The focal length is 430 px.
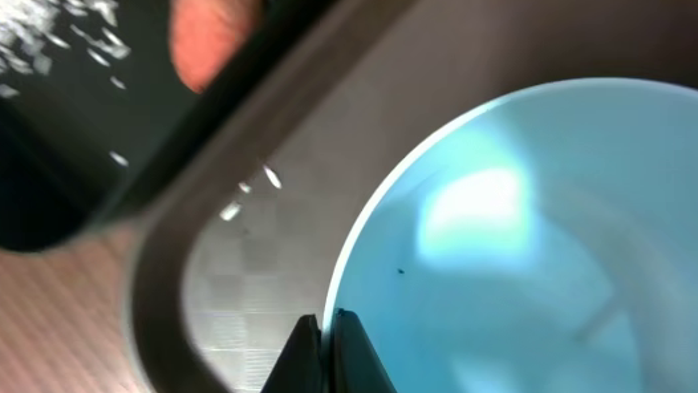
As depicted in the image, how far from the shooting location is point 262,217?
145 mm

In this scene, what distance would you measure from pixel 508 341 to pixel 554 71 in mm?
87

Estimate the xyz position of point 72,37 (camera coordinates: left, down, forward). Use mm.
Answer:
(105, -60, 154)

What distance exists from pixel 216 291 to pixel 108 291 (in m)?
0.041

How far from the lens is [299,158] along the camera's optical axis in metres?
0.145

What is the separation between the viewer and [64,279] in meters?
0.149

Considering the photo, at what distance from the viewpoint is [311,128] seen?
0.146 meters

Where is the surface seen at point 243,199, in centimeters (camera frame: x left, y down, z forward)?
(3.6, 0.1, 14.5)

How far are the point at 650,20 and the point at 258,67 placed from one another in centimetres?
12.6

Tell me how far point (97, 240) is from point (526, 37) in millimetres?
164

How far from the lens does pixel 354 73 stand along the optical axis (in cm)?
14.6

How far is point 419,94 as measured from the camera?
14.5 cm

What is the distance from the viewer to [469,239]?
0.133 meters

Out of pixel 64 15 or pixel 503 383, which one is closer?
pixel 503 383

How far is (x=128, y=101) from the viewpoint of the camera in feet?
0.494

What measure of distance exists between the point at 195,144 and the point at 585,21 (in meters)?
0.131

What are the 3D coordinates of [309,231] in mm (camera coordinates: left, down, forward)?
(13, 12, 143)

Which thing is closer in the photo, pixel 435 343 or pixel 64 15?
pixel 435 343

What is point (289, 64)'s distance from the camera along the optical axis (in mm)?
138

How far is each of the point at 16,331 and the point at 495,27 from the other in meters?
0.200

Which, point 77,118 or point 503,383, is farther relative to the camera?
point 77,118
